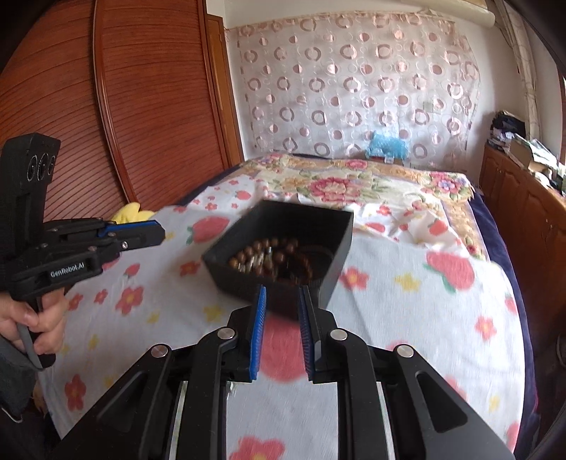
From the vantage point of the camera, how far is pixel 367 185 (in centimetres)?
102.9

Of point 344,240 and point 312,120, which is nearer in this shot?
point 344,240

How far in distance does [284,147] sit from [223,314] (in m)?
2.14

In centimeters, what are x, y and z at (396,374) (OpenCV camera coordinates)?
(3.9, 4.6, 5.6)

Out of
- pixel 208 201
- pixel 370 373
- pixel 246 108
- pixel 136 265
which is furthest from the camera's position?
pixel 246 108

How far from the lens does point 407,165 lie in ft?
5.26

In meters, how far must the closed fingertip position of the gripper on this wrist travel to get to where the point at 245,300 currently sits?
0.11

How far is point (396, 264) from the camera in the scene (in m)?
0.24

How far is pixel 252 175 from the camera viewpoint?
3.872ft

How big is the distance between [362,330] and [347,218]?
0.413 feet

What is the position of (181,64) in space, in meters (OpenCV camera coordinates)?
(-0.535, -0.929, 0.790)

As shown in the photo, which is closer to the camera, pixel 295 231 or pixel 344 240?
pixel 344 240

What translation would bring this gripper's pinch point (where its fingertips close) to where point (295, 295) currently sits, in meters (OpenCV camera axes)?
(0.010, 0.010, 0.046)

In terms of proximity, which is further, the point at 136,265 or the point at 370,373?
the point at 136,265

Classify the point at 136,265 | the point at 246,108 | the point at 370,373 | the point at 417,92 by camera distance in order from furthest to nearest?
the point at 246,108
the point at 417,92
the point at 136,265
the point at 370,373

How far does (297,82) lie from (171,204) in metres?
1.57

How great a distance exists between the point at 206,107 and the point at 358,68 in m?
1.31

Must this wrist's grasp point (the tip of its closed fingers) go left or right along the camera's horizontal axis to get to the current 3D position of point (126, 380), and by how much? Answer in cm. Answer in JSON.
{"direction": "left", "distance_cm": 5.1}

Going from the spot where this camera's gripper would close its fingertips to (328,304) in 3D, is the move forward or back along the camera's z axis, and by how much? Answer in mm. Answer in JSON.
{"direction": "forward", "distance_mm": 86}

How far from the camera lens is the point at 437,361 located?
137 millimetres

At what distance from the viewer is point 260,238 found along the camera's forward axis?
29.6 cm

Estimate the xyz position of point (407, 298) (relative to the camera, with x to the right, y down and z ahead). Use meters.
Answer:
(0.135, 0.065, 0.201)

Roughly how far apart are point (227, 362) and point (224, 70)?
2.45m

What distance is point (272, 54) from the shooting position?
1.51 meters

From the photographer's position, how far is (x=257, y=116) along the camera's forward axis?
1994mm

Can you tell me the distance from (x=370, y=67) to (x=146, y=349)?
2.12 meters

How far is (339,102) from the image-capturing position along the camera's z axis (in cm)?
160.8
